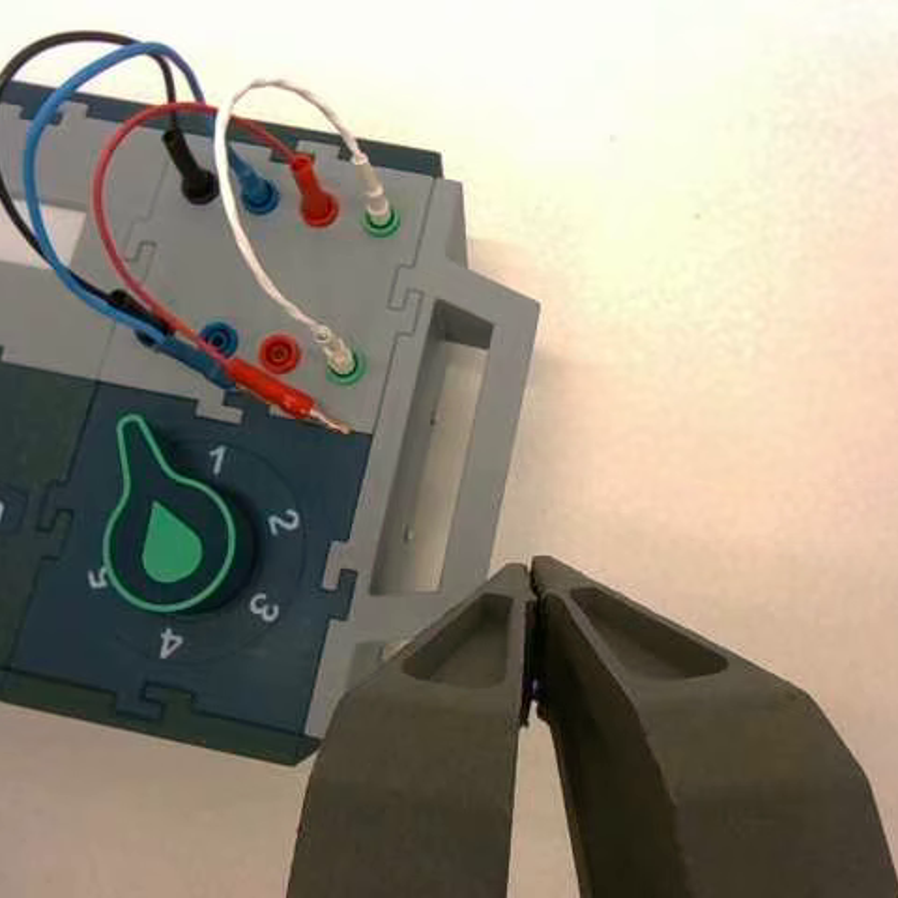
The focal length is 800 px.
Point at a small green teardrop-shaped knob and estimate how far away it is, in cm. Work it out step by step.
Pixel: (178, 543)
Edges: (109, 575), (199, 483)
Span in the image = sqrt((199 - 109)^2 + (575 - 483)^2) = 129 px
Real span ≈ 3.8 cm
Distance = focal length * real span / span in the image = 800 * 3.8 / 129 = 23.6 cm
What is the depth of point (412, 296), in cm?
28.0
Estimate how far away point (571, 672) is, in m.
0.109
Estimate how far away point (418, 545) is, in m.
0.327
